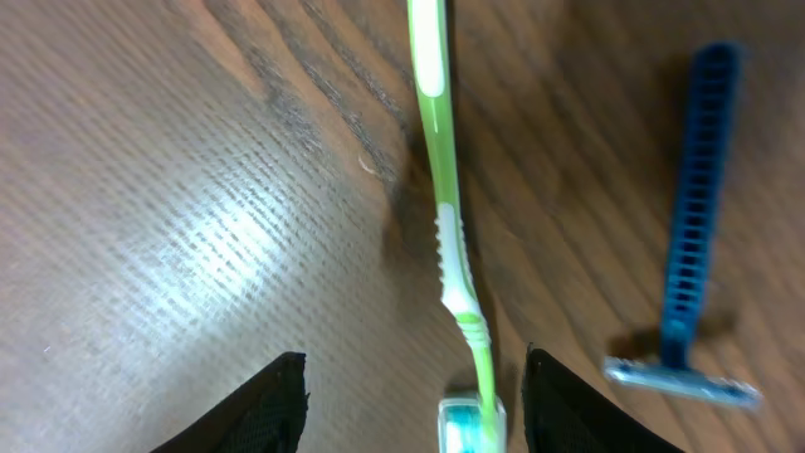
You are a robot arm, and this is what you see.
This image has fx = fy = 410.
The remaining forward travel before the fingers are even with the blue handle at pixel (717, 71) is 5.4 cm.
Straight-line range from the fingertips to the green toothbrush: 7.1 cm.
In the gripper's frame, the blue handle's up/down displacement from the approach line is 6.1 cm up.
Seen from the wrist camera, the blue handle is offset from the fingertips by 9.1 cm to the right.
